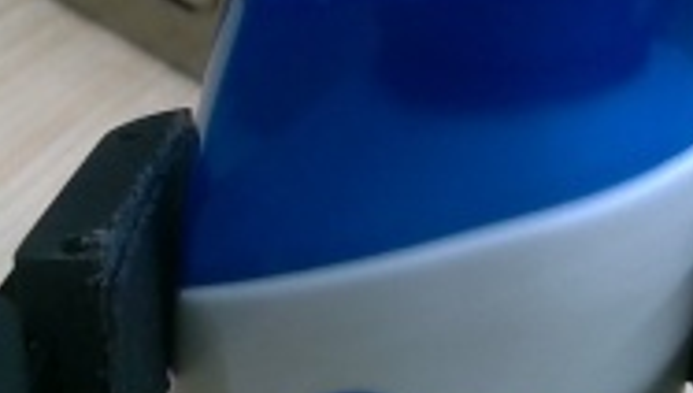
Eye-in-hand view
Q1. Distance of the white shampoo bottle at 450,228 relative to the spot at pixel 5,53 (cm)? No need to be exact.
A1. 23 centimeters.

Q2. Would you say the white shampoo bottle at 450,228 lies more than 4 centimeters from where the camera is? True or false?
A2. True.

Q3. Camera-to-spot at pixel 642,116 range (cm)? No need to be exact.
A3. 7 centimeters.

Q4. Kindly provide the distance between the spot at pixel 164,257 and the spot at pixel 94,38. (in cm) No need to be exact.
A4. 21 centimeters.

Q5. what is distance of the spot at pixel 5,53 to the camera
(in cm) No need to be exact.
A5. 26 centimeters.

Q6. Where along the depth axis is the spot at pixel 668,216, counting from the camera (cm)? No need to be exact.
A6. 7 centimeters.

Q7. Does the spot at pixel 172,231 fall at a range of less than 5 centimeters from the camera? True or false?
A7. False.

